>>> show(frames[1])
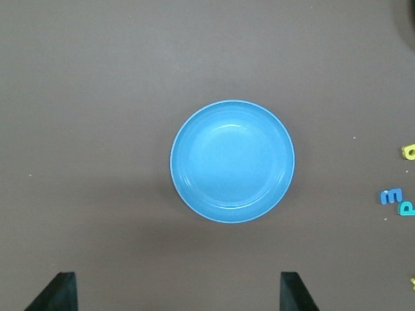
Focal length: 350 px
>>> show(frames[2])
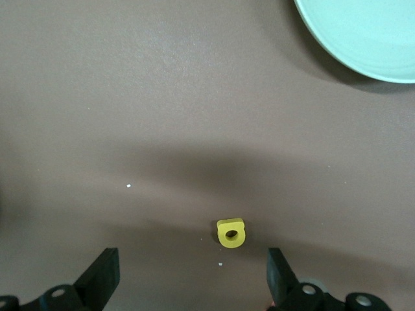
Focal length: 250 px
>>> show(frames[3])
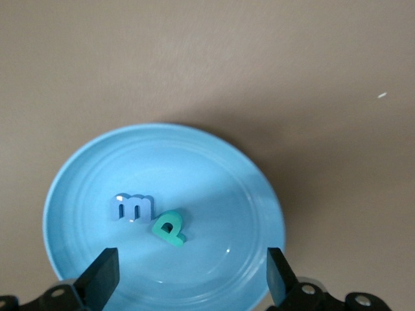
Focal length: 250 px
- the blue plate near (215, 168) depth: 20.2cm
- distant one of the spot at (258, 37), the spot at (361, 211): the spot at (361, 211)
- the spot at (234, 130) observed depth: 20.5cm
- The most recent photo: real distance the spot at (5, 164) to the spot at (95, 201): 8.6cm
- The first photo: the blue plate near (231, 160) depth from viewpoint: 56.4cm
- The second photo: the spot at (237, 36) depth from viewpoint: 20.0cm
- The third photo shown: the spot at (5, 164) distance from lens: 21.8cm
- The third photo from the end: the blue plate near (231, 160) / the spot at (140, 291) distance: 27.6cm
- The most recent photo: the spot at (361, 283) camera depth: 23.7cm
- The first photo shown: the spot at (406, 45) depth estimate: 56.0cm
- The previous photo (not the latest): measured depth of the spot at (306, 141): 21.9cm
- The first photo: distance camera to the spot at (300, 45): 55.1cm
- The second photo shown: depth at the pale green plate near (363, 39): 19.9cm
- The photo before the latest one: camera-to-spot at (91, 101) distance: 20.3cm
